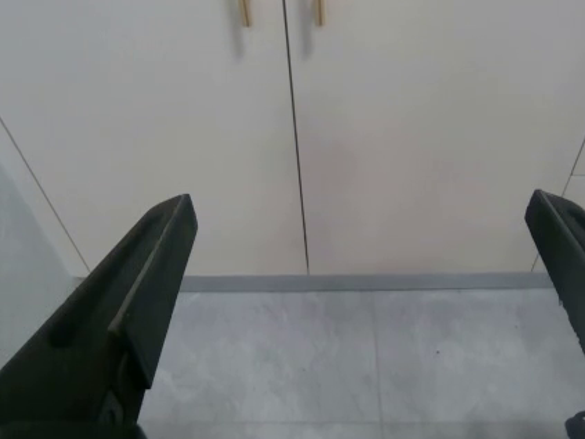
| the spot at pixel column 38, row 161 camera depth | 0.688 metres |
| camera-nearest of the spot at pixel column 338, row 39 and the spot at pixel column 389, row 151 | the spot at pixel column 338, row 39 |
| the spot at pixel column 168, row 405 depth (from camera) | 0.819 metres |
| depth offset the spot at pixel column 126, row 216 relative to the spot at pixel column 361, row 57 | 0.206 metres |
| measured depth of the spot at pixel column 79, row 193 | 0.729 metres |
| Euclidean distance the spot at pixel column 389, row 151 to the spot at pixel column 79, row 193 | 0.484 metres |
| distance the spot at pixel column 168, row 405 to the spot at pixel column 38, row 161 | 0.464 metres |
